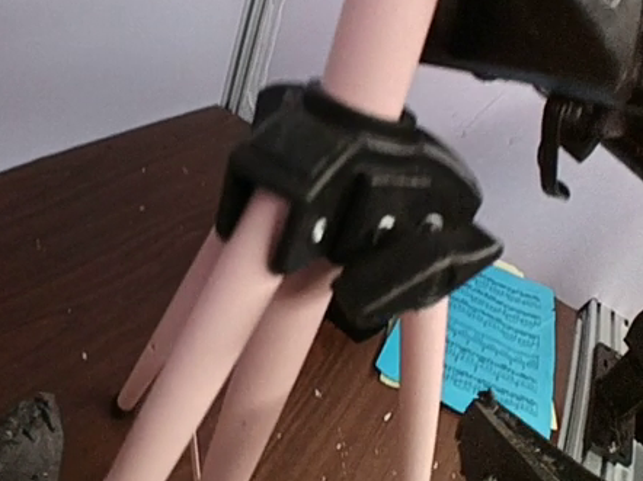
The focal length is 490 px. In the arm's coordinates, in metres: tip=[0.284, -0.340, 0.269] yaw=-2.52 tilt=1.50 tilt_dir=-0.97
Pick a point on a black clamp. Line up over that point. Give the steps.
Black clamp: at (384, 202)
Spot straight below the gripper: below the image
Gap right in the image ≈ 0.013 m
Gap up in the image ≈ 0.020 m
Image right, in the arm's axes = (cos(yaw), sin(yaw)) = (cos(-2.52), sin(-2.52)) = (-0.813, -0.582)
Image up, in the arm's axes = (-sin(yaw), cos(yaw)) = (0.582, -0.813)
Move = gap right × image right + gap up × image up = 0.013 × (-0.813, -0.582) + 0.020 × (0.582, -0.813) = (0.001, -0.024) m
New position = tip + move = (0.284, -0.340) + (0.001, -0.024) = (0.285, -0.364) m
Length of the move = √(0.001² + (-0.024)²) = 0.024 m
Lined up to begin with (within 0.02 m)? 0.024 ≥ 0.02, so no
